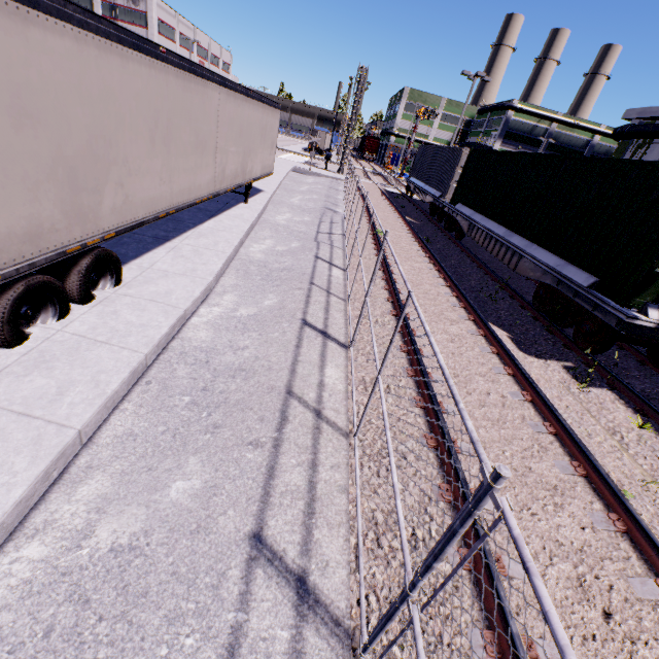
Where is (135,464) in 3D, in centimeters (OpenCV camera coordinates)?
(-214, 150, 364)

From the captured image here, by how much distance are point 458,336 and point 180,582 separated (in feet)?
21.0

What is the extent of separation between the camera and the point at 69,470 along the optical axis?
346 centimetres

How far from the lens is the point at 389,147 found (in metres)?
72.6

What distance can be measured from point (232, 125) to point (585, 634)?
11.8 metres

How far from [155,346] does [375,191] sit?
1042 inches

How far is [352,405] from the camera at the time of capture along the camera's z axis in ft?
15.5

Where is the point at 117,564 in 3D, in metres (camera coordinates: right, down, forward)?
(-1.69, 1.88, 2.63)

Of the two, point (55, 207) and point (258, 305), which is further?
point (258, 305)

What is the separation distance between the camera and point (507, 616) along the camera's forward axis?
101 inches

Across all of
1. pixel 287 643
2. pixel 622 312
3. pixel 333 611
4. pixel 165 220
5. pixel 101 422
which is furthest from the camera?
pixel 165 220

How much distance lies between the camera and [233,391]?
4.79 m

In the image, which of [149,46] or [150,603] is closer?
[150,603]

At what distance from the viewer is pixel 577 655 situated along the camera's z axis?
8.70 ft

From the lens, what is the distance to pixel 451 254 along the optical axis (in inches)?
552

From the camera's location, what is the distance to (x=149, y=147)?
5.87 metres

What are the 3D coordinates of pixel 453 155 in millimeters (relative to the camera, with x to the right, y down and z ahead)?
(6961, -9733, 18484)

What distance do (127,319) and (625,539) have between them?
7.05 meters

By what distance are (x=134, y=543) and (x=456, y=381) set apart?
16.0 feet

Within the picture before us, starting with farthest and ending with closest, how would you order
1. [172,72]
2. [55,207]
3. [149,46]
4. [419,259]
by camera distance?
[419,259] > [172,72] > [149,46] > [55,207]

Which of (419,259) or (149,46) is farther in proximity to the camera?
(419,259)

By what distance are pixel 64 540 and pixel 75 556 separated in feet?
0.77

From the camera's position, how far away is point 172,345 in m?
5.54
